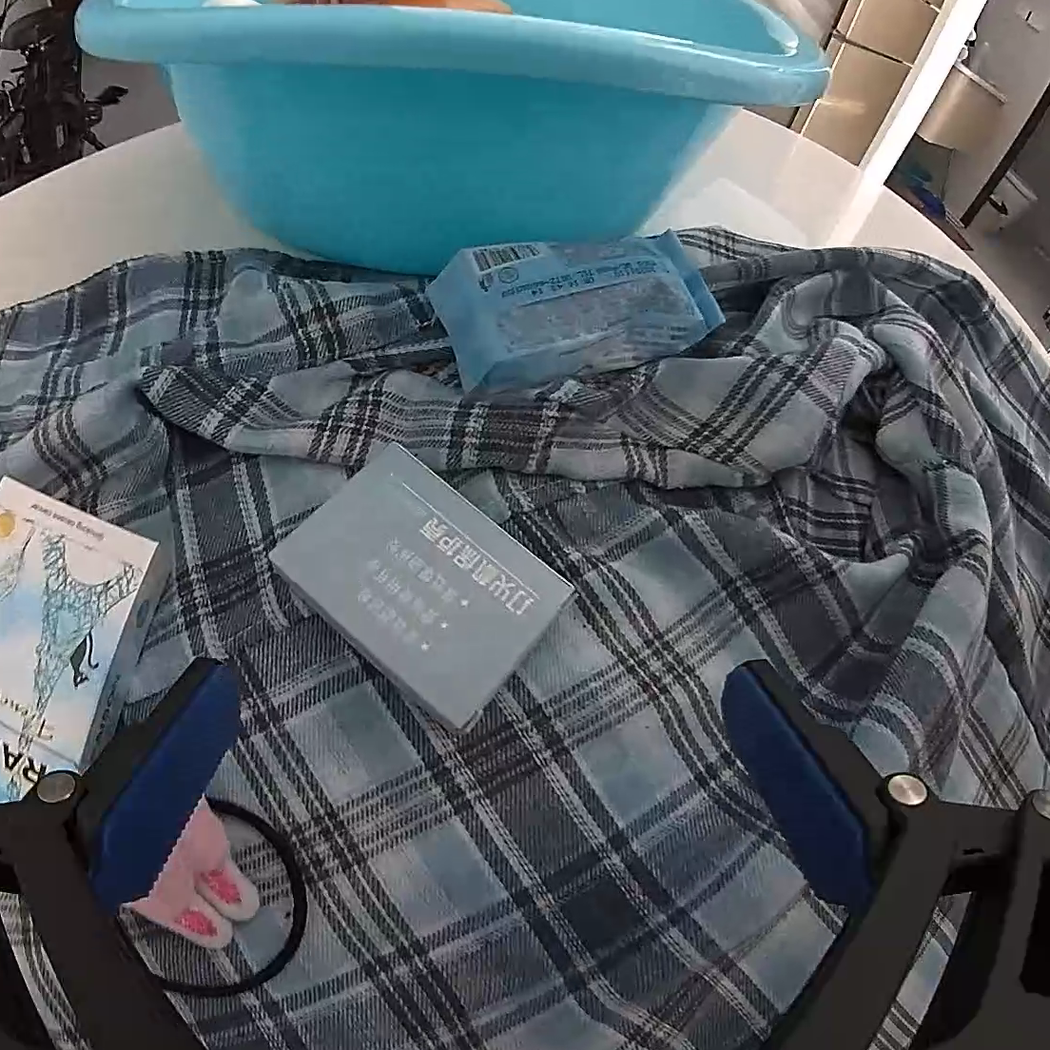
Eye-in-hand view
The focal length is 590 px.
1. How wide must the gripper open to fit around the grey cardboard box (centimetres)? A rough figure will do.
Approx. 6 cm
2. The grey cardboard box vs the plaid shirt at <849, 489>, which is nearer the lens?
The grey cardboard box
3. Let me know the depth of the round light-blue plastic basin. [centimetres] A rough figure will do.
Approx. 14 cm
